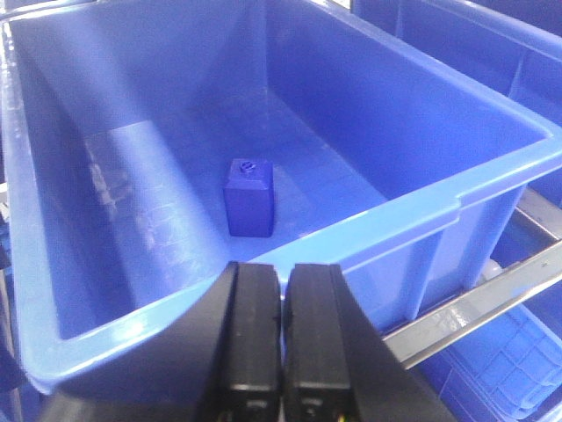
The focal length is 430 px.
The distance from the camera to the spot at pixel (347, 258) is 226 mm.
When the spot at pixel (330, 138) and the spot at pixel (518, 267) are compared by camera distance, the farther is the spot at pixel (330, 138).
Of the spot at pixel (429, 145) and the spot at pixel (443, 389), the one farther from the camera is the spot at pixel (443, 389).
